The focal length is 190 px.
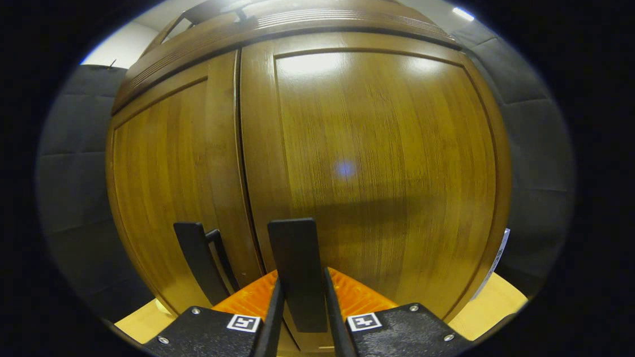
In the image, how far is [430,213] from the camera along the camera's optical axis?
13.7cm

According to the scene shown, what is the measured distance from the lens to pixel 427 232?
0.138 metres

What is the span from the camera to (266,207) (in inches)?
5.41

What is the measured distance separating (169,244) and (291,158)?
0.178m

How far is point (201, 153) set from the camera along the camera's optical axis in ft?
0.444

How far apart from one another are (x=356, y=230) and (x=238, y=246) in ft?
0.338

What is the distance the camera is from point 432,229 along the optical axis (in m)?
0.138

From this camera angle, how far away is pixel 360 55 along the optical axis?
0.421 ft

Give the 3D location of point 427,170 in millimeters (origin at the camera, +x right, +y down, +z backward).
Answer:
(94, -9, -134)

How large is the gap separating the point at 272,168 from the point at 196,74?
0.150m

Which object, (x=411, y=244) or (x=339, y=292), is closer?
(x=339, y=292)

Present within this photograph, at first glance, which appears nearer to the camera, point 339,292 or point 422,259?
point 339,292

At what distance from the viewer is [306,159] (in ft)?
0.444

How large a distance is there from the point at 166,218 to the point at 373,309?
20.8cm

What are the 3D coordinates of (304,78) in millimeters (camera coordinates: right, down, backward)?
(-9, -95, -131)

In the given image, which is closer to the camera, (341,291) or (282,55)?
(341,291)

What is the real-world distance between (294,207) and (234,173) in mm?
58

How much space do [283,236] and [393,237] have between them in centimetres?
9.4

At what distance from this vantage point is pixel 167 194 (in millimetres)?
139

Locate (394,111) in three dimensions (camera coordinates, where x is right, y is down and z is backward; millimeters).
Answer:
(64, -63, -131)

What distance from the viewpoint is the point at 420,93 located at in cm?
12.9
